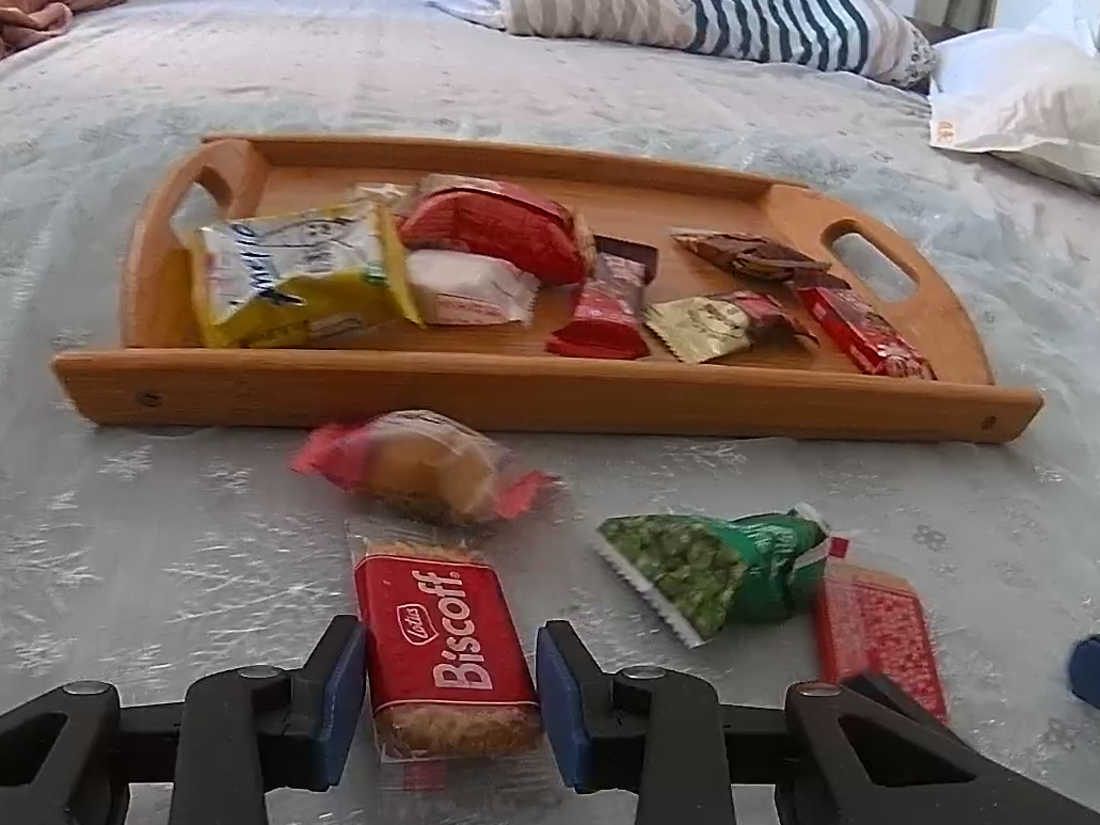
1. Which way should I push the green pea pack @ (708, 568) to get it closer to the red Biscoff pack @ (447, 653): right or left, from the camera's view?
left
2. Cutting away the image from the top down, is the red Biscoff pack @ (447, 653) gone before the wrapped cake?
no
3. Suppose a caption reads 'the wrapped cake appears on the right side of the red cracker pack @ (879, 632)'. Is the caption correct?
no
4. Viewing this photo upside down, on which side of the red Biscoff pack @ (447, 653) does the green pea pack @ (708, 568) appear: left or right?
left
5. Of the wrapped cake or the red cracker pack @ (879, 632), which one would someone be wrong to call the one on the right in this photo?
the wrapped cake
